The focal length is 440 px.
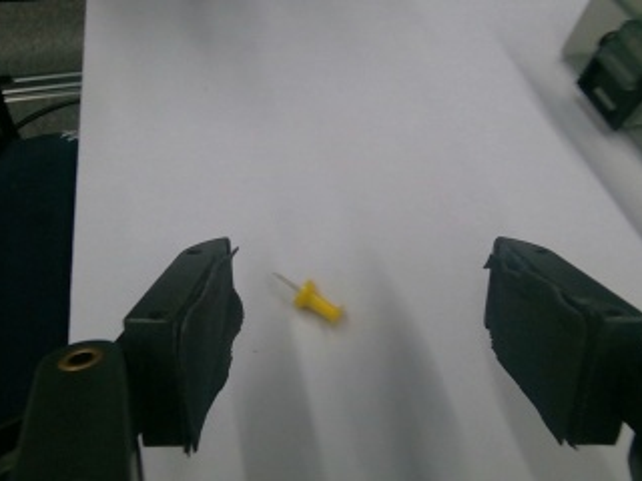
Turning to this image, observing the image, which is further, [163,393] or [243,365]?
[243,365]

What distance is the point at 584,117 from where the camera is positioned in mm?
177

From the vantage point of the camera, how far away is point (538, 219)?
149 millimetres

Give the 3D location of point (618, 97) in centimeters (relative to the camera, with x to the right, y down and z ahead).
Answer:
(11.0, -5.3, 16.0)

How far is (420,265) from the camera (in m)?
0.138

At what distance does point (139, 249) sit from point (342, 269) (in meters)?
0.064

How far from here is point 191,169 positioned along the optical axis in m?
0.154

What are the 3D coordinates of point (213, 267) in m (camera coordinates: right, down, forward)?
(-0.020, 0.005, 0.082)

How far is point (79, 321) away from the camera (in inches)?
4.84

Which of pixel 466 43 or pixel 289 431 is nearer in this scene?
pixel 289 431

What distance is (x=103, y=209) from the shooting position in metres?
0.143

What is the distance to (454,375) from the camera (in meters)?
0.120

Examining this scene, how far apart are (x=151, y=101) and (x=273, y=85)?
0.049 meters

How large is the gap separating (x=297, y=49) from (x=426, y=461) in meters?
0.167

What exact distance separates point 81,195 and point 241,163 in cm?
5.5

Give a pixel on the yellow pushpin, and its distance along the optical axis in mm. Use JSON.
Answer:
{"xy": [319, 301], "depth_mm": 124}

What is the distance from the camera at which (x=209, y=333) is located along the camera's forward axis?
76mm
